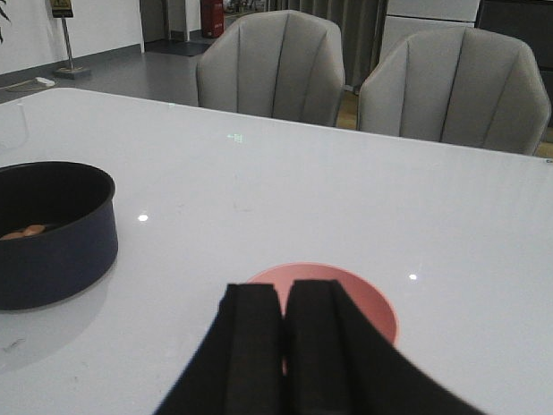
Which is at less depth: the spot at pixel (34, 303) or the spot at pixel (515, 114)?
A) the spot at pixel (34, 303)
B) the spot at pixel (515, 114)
A

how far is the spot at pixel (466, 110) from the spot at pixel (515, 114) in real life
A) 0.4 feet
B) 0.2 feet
A

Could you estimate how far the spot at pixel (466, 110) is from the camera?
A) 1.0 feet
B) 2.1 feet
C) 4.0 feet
C

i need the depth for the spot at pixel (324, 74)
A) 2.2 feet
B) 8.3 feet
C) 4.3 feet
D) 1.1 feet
C

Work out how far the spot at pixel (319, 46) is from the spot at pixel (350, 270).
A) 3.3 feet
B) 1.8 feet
A

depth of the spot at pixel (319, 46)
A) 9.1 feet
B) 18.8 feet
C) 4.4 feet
C

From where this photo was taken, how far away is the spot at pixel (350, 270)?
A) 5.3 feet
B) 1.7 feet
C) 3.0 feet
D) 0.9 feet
B

